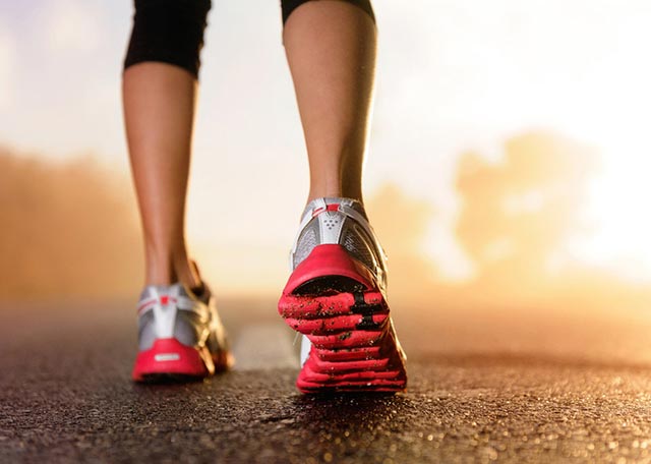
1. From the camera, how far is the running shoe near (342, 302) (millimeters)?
877
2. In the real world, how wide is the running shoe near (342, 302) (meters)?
0.097
